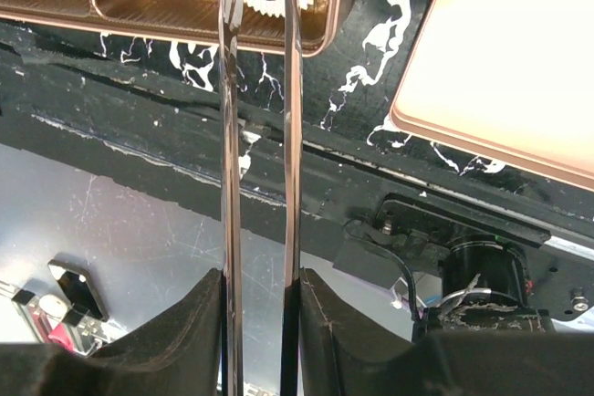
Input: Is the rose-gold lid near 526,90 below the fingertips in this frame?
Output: No.
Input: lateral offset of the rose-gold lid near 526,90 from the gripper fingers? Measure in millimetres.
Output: The arm's lateral step to align the jaws with the rose-gold lid near 526,90 is 167 millimetres to the right.
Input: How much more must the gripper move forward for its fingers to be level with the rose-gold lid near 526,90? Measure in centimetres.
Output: Ignoring sideways offset, the rose-gold lid near 526,90 is ahead of the fingertips along the tool axis by 14 centimetres.
